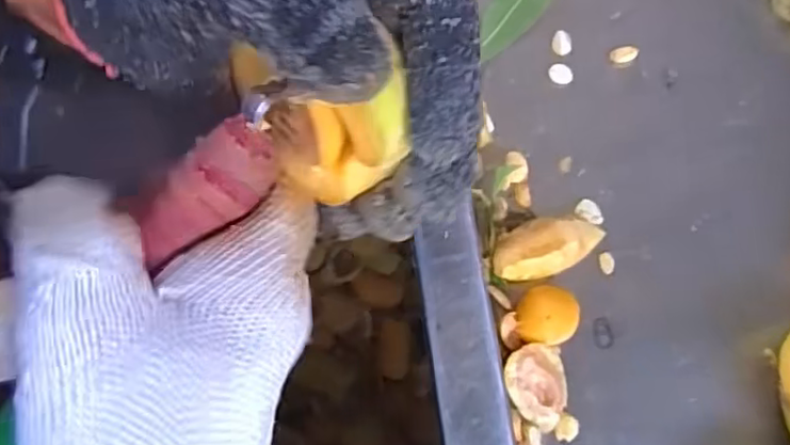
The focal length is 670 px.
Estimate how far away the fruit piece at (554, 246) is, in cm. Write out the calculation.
Endpoints: (490, 265), (602, 229)
True size: about 5.6 cm
Apparent size = sqrt((602 - 490)^2 + (265 - 229)^2) = 118 px
Depth = focal length * true size / apparent size = 670 * 5.6 / 118 = 31.8 cm
